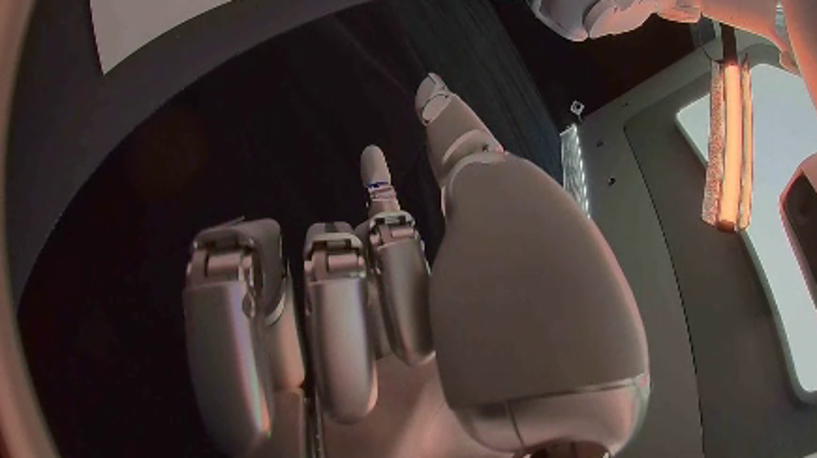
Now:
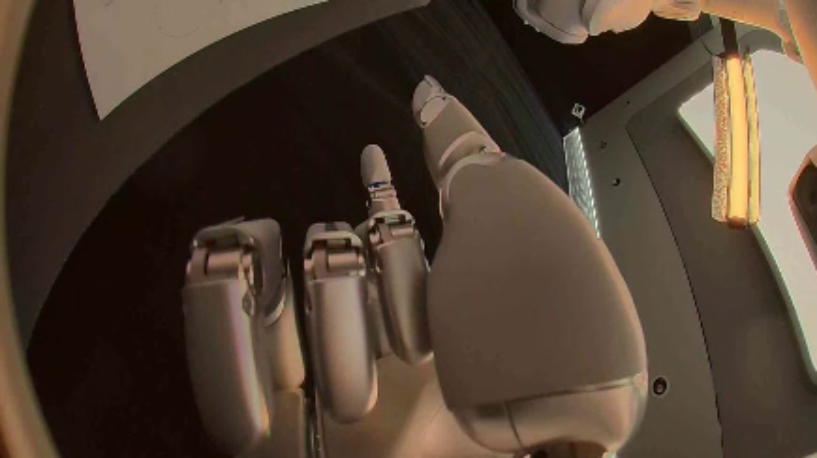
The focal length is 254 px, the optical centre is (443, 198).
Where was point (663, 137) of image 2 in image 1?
[660, 141]
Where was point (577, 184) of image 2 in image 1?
[572, 180]
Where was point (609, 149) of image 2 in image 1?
[605, 148]
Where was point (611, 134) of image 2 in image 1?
[608, 133]
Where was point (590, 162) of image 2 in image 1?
[586, 160]
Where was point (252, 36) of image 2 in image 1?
[254, 4]
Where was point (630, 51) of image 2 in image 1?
[630, 49]
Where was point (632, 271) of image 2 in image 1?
[622, 270]
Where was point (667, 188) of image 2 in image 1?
[661, 191]
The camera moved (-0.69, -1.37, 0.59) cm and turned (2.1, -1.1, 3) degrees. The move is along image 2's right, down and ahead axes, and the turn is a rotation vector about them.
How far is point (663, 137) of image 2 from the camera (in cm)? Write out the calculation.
Same point in image 1: (660, 141)
Lens distortion: too large to triangulate
Estimated depth: about 165.4 cm
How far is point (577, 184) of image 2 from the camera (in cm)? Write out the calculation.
Same point in image 1: (572, 180)
Lens distortion: too large to triangulate
Estimated depth: about 212.4 cm
